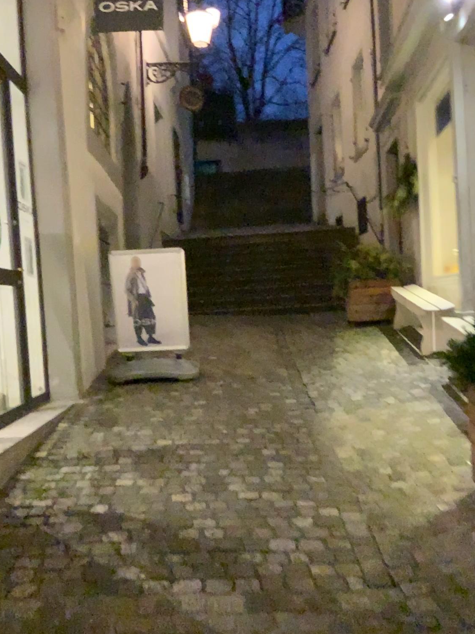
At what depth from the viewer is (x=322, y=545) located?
105 inches

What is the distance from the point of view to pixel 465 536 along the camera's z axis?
264 cm

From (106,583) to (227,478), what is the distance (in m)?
1.12

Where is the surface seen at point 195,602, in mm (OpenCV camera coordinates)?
(-141, 964, 2255)

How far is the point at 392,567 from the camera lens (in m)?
2.47

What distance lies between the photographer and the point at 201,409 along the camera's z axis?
4.80 meters

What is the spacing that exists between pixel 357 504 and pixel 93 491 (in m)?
1.27

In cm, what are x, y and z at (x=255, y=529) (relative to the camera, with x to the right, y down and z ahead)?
(8, 90, 283)

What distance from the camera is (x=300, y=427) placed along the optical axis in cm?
428

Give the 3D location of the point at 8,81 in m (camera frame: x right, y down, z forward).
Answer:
(-1.56, -1.60, 4.63)

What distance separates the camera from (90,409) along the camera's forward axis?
4837 mm

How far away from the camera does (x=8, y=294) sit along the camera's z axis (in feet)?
14.6

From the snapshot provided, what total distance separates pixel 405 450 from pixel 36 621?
7.27 ft

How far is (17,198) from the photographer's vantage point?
15.4ft

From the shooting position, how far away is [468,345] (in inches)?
106
